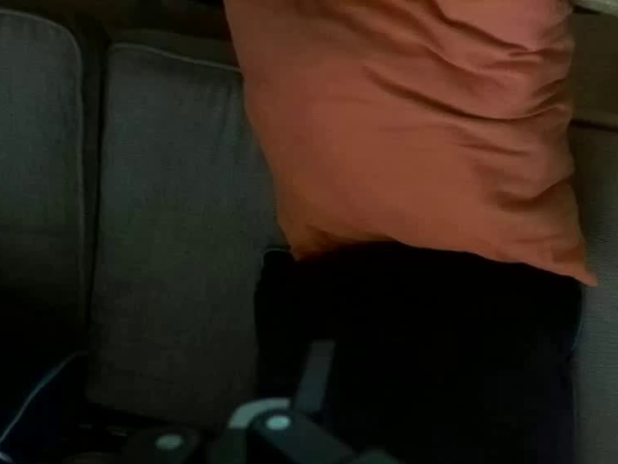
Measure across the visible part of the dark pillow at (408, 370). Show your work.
Actual size ~ 38.8 cm
Edge pixels: (256, 363), (573, 378)
Size in the image = sqrt((573 - 256)**2 + (378 - 363)**2) = 317 px
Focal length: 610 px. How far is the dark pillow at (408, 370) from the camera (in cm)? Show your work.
Depth = focal length * actual size / size in the image = 610 * 38.8 / 317 = 74.7 cm
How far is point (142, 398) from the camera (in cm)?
94.9
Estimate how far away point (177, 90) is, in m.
0.79
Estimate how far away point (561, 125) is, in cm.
58.8
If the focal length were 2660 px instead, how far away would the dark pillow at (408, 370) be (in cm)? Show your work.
Depth = focal length * actual size / size in the image = 2660 * 38.8 / 317 = 325.6 cm
